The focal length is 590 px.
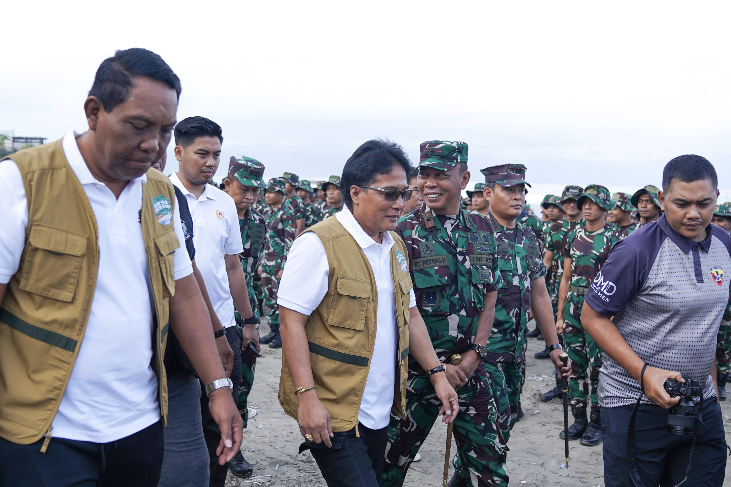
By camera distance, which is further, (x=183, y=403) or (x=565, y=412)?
(x=565, y=412)

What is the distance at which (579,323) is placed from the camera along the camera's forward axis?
6.43 m

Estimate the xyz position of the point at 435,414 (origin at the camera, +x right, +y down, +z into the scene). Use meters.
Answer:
(0.44, 1.06, 3.64)

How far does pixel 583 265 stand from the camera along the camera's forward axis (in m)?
6.90

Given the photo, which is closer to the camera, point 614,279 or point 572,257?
point 614,279

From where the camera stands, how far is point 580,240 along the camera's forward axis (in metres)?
7.18

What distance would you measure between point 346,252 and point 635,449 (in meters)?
1.96

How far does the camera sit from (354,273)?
9.21 ft

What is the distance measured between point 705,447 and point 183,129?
391 cm

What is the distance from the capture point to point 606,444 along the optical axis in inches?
132

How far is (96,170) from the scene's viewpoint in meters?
1.93

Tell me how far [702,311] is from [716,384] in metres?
0.99

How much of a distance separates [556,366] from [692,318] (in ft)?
4.99

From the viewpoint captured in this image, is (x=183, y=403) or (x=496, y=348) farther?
(x=496, y=348)

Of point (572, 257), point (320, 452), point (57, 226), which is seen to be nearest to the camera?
point (57, 226)

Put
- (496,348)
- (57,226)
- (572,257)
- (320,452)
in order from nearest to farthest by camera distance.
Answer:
(57,226) < (320,452) < (496,348) < (572,257)

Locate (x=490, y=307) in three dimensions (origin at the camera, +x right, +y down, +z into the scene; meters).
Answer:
(0.84, 0.43, 3.92)

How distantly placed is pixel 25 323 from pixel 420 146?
2.68 m

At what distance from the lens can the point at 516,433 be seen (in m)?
6.30

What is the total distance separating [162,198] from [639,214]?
9162 millimetres

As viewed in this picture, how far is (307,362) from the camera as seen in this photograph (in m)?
2.67

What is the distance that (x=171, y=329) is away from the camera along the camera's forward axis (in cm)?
269

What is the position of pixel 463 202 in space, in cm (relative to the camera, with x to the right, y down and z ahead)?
(217, -90, 1300)
